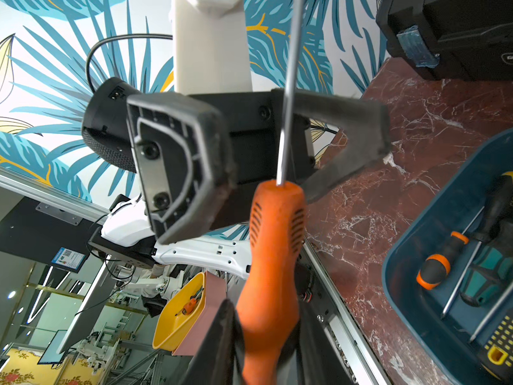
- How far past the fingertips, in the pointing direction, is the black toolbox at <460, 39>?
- 281mm
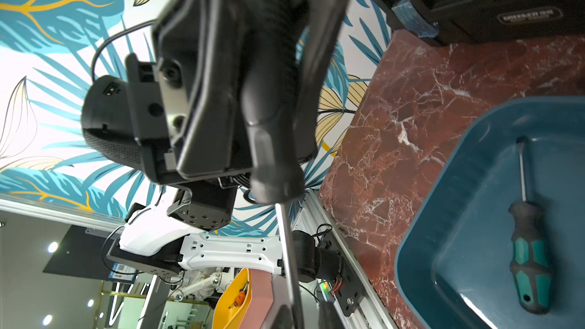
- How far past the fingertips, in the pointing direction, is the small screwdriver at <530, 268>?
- 91mm
